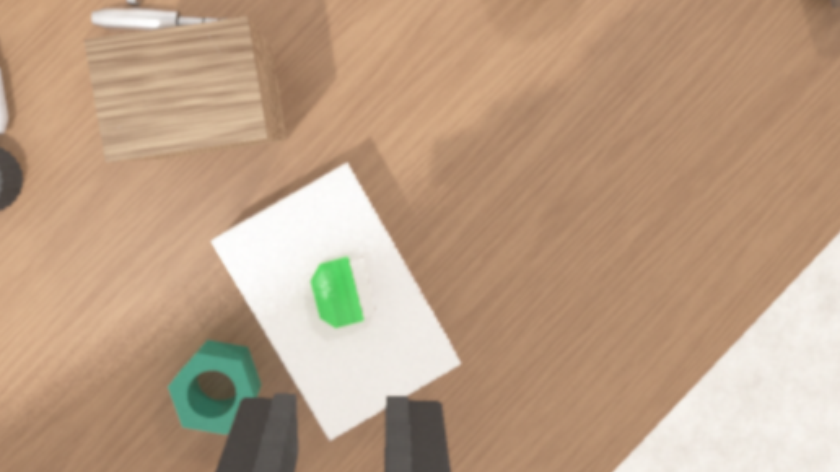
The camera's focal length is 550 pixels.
Q: Is the box at x=290, y=316 located at the right of the gripper, in this picture?
A: nope
Q: to reach the nut do the jaws go right?
A: nope
Q: Shift needed to aim at the plug at x=140, y=18, excluding any forward motion?
A: left by 11.2 centimetres / up by 9.2 centimetres
Q: With a tolerance of 5 centimetres, is the gripper pointed at the plug at x=342, y=292?
A: yep
